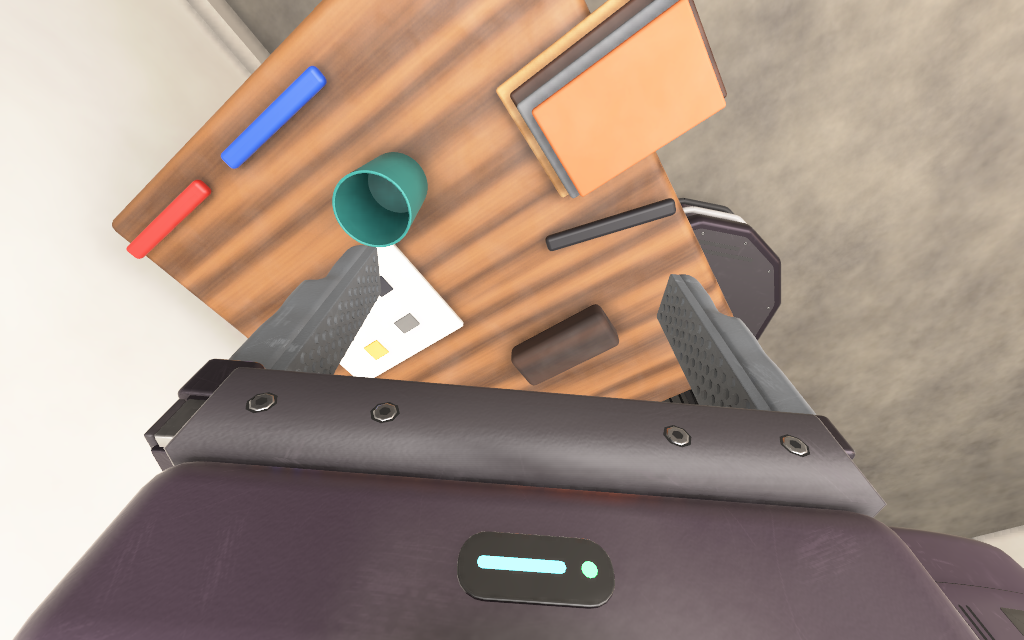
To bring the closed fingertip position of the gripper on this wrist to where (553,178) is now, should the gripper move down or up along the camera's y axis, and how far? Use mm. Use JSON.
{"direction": "up", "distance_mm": 128}

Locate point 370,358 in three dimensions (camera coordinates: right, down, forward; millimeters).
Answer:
(-188, 51, 553)

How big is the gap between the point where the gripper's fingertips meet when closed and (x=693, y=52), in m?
0.295

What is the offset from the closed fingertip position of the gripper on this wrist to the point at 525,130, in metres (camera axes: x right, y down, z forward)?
(0.009, -0.165, 0.232)

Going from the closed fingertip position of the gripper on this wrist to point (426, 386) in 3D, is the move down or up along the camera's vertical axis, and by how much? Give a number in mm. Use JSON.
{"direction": "down", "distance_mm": 27}

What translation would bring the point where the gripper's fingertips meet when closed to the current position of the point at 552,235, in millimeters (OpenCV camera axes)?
(40, -78, 292)

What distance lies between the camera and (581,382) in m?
0.579

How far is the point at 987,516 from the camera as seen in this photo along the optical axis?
82.01 inches

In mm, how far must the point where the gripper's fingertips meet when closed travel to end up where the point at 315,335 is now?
79

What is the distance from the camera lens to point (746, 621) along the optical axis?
1.89 inches

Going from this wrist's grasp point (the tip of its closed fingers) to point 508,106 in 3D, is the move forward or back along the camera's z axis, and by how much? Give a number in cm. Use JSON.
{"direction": "forward", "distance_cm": 22.1}

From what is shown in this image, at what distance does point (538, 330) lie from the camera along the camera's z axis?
534 mm

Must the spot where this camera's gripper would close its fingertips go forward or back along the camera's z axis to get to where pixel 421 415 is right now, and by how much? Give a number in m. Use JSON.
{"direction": "back", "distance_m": 0.092}

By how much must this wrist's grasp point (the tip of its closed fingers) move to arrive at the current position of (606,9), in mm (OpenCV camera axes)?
(74, -242, 181)

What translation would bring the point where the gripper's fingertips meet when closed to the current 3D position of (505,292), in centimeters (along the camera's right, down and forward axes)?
(-1.2, -1.9, 34.1)

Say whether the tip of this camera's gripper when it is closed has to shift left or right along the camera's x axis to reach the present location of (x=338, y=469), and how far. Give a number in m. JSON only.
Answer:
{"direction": "left", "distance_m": 0.030}

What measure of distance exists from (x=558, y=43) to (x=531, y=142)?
8.2 cm

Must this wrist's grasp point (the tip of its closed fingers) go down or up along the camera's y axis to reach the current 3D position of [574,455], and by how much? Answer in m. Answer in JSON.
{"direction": "down", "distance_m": 0.036}
